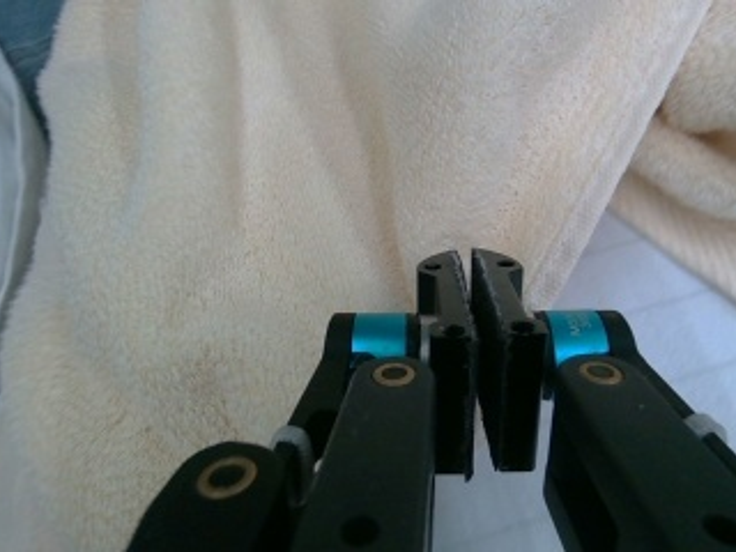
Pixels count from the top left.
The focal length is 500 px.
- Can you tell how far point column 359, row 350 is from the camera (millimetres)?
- 88 mm
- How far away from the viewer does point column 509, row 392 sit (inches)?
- 3.2 in
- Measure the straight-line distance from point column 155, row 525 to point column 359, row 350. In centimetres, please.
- 4.2 cm
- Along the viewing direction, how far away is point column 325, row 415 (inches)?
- 3.0 in
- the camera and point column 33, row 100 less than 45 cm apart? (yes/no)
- Yes
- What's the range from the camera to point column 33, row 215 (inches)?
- 9.6 in
